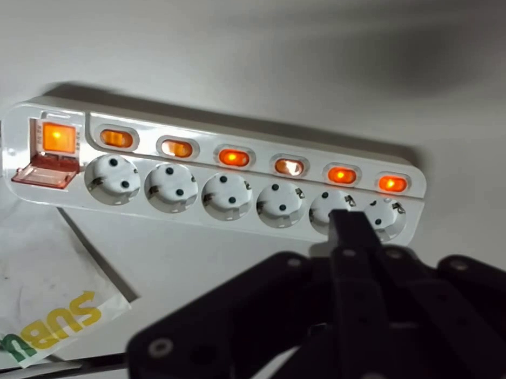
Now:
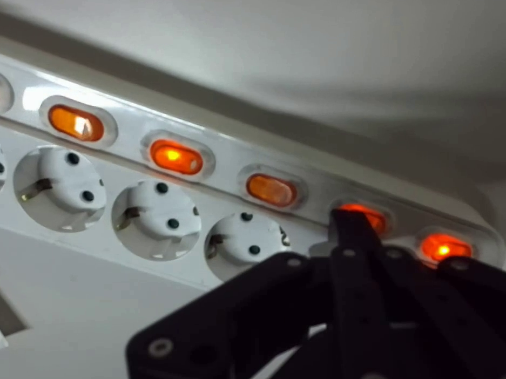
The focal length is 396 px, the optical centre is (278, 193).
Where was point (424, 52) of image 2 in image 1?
[358, 76]
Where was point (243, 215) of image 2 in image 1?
[273, 186]
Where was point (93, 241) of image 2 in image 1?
[191, 215]
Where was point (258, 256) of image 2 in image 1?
[285, 211]
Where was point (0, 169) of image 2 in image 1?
[126, 185]
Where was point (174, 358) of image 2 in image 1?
on the gripper
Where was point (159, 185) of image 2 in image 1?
[221, 178]
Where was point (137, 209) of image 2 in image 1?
[210, 195]
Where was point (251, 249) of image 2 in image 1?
[281, 207]
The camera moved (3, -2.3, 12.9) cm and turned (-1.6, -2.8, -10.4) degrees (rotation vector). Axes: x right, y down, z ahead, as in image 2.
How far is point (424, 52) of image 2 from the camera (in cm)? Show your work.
Match in image 1: (358, 76)
Lens distortion: small
Corrected for the turn = (358, 76) rotated by (1.6, 2.8, 10.4) degrees = (400, 81)
Shift in y = 81 - 52 = 29 px
Pixels from centre = 81 - 193 = -112 px
Depth = (focal length · move down - pixels from centre · move ahead) / shift = (396 · (-2.3) - (-112) · 12.9) / 29 = (-910.8 - (-1444.8)) / 29 = 534 / 29 = 18.4 cm
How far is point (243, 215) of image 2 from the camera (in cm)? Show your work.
Match in image 1: (273, 186)
Lens distortion: small
Corrected for the turn = (273, 186) rotated by (1.6, 2.8, 10.4) degrees = (295, 176)
Shift in x = 295 - 243 = 52 px
Pixels from centre = 295 - 278 = 17 px
Depth = (focal length · move right - pixels from centre · move ahead) / shift = (396 · 3 - 17 · 12.9) / 52 = (1188 - 219.3) / 52 = 968.7 / 52 = 18.6 cm
